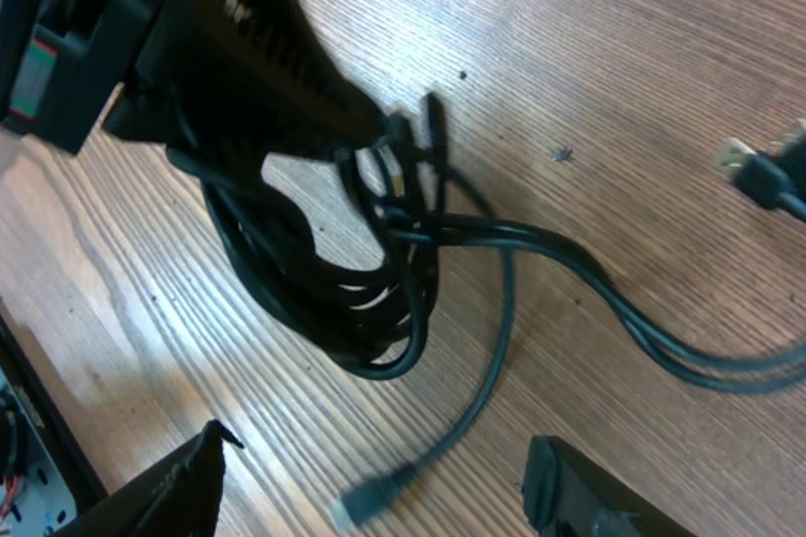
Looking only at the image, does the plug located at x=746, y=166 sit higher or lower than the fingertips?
higher

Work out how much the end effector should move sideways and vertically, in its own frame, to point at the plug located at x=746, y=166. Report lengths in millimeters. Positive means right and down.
(161, -24)

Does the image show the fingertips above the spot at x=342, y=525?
yes

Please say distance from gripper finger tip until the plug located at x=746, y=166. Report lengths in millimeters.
220

